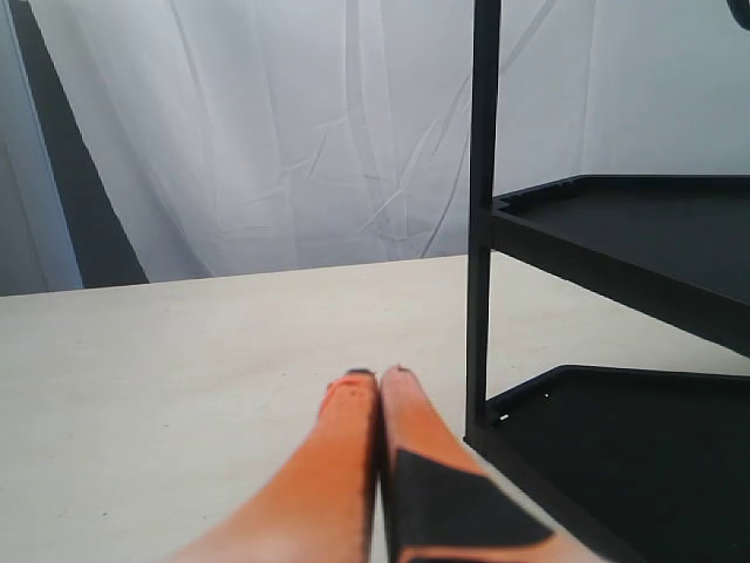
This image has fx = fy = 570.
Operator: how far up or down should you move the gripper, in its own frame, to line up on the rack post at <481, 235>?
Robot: Shift 0.038 m down.
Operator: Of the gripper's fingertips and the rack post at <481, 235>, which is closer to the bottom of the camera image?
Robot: The gripper's fingertips are nearer the bottom of the camera image than the rack post at <481, 235>.
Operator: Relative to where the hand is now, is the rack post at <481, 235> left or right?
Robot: Should be right.
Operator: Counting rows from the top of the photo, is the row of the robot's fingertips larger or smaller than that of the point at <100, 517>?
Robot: The row number is smaller for the robot's fingertips.
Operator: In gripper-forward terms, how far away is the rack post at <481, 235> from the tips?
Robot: 0.228 m ahead.
